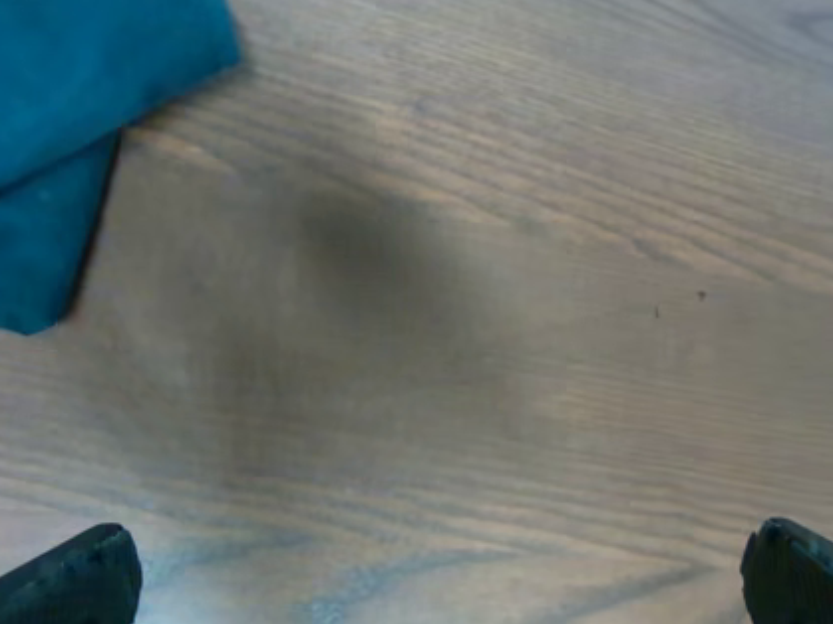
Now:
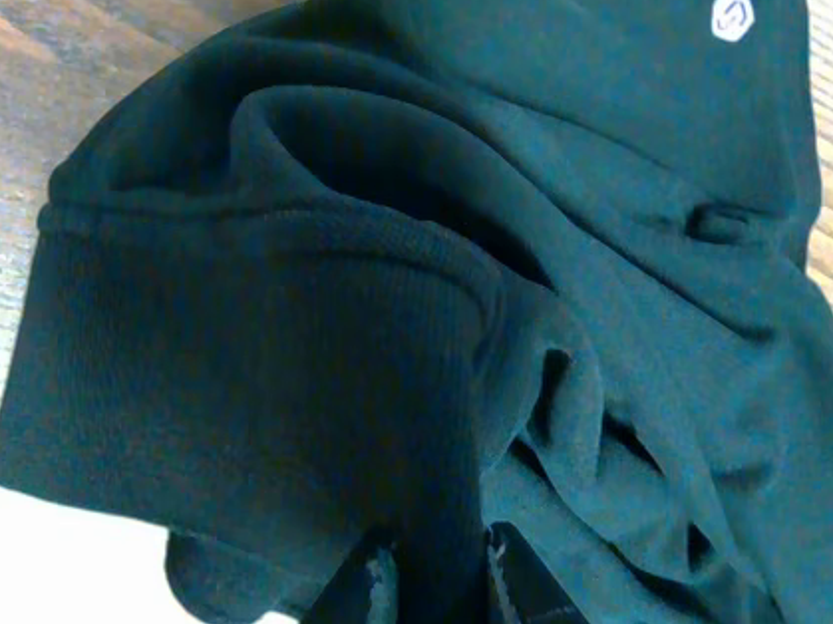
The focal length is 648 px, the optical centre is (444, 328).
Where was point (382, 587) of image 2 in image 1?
on the gripper
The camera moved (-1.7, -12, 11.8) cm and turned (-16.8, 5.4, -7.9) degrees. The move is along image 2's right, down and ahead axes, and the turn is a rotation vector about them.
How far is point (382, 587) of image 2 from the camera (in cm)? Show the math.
In image 1: it moves with the camera, so can't triangulate
Depth ~ 6.9 cm
